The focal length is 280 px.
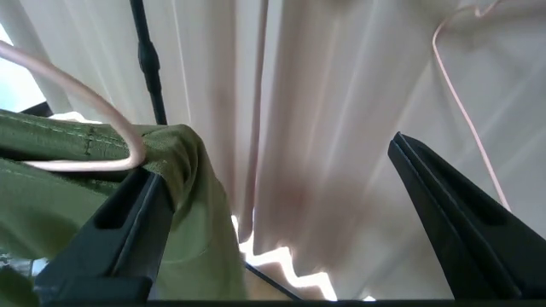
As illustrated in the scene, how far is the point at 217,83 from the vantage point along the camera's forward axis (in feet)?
2.440

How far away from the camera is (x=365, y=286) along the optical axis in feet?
3.109

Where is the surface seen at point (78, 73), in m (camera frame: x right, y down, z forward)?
(-0.797, -0.343, 1.119)

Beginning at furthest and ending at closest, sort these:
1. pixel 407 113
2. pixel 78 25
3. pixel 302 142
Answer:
pixel 78 25, pixel 302 142, pixel 407 113

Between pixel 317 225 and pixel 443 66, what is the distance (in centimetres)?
56.1

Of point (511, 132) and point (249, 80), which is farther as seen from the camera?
point (249, 80)

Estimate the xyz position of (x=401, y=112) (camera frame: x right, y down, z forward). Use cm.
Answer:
(23.0, -8.0, 49.2)

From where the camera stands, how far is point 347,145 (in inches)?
23.33

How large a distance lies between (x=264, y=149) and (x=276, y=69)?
9.19 inches

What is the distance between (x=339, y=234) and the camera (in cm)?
83.8

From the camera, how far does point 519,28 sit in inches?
13.40

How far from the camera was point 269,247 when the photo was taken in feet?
3.585

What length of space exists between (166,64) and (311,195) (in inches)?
22.43

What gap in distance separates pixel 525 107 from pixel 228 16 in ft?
1.791

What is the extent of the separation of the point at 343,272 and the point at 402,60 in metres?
0.721

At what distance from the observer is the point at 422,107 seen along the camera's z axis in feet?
1.530

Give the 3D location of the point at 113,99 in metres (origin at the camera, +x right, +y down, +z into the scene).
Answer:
(-0.633, -0.230, 1.092)

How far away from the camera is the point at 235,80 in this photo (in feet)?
2.199

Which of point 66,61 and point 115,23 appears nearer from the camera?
point 115,23

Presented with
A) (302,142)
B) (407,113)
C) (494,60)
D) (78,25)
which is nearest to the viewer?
(494,60)

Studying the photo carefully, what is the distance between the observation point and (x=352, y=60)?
47.2 cm

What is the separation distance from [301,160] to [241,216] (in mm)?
410

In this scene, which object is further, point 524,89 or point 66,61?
point 66,61
